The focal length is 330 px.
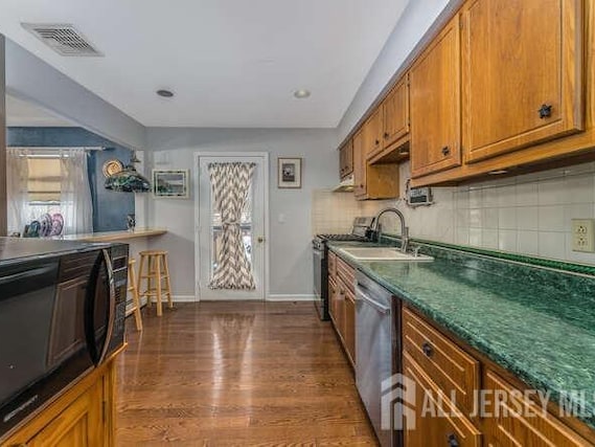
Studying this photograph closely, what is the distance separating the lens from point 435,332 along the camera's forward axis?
110 centimetres

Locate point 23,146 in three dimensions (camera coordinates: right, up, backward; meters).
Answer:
(-3.90, 1.10, -4.60)

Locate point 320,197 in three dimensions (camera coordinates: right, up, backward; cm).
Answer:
(32, 36, -451)

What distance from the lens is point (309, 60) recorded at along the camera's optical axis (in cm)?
253

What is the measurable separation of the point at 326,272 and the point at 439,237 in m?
1.50

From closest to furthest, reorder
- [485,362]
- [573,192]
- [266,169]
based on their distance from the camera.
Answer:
1. [485,362]
2. [573,192]
3. [266,169]

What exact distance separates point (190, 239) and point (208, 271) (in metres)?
0.51

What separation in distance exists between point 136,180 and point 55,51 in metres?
1.53

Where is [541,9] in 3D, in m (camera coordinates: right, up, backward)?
(0.74, 0.65, -0.99)

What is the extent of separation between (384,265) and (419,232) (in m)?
0.85

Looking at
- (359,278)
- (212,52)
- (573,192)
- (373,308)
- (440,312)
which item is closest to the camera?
(440,312)

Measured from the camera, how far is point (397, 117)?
7.32 ft

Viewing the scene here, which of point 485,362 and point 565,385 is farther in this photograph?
point 485,362

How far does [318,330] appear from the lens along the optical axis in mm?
3363

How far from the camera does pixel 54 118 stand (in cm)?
435

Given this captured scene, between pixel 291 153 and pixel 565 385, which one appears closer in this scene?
pixel 565 385

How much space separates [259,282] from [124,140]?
246 cm

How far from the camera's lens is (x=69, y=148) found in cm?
462

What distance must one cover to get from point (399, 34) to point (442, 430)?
6.85 ft

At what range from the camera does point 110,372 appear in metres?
1.18

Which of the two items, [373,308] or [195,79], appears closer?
[373,308]

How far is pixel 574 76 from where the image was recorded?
0.89 meters

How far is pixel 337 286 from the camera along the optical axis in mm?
2991
